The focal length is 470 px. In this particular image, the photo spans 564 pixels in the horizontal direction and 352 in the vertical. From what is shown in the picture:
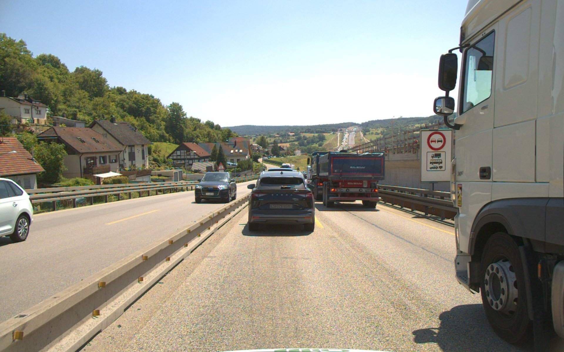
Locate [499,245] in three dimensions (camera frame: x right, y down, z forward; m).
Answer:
(2.12, 0.68, 4.71)

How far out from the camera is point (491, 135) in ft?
15.6

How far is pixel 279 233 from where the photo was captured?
40.7ft

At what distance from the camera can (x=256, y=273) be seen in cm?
734

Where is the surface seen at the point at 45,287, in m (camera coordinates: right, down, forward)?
(-3.28, 1.49, 6.45)

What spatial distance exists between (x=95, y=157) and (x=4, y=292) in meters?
73.1

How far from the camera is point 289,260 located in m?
8.55

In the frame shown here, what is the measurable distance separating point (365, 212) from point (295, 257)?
1132 cm

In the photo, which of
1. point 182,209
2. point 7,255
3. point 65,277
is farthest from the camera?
point 182,209

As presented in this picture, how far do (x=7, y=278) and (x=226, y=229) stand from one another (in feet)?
22.4

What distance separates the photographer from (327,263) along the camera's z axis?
8210 millimetres

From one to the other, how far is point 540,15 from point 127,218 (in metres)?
14.9

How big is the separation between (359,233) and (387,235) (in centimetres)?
75

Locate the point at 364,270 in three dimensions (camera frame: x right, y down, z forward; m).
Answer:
(1.25, 1.49, 7.64)

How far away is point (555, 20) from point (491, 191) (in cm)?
164

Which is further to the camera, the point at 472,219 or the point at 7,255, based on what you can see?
the point at 7,255

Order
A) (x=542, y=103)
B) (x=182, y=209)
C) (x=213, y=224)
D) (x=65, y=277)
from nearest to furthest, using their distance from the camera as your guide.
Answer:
(x=542, y=103), (x=65, y=277), (x=213, y=224), (x=182, y=209)

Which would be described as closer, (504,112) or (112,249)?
(504,112)

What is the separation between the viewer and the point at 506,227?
4.60 m

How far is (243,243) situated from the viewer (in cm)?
1055

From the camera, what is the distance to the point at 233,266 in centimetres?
786

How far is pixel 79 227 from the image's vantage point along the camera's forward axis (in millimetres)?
13792

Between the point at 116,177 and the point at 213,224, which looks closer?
the point at 213,224
